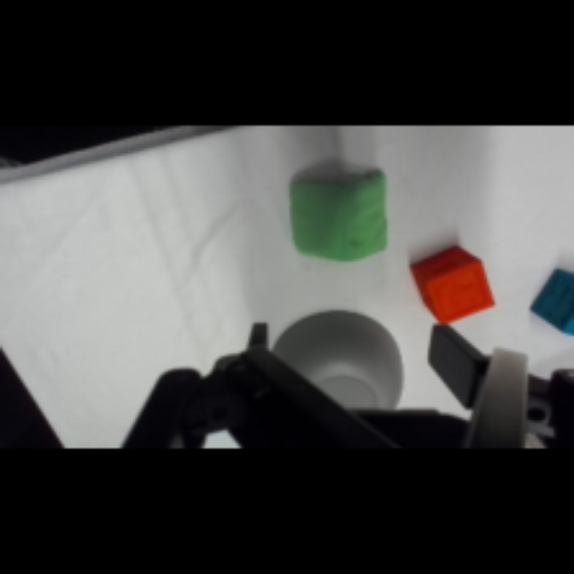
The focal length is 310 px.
From the camera's view, which way should the red block at (452, 285) be slid if it is meant to get closer to the grey dome sideways: left or right?
Left

Is pulling the red block at (452, 285) to the left in the photo a way to move it away from the grey dome?
No

